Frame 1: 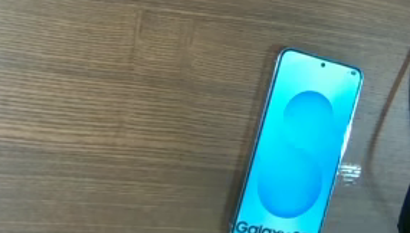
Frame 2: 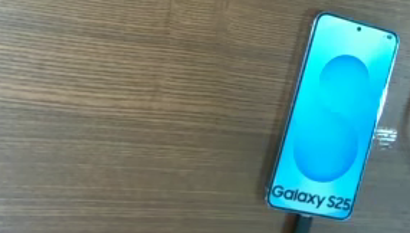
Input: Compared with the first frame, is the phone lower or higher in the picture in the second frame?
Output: higher
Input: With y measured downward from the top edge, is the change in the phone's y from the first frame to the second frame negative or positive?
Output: negative
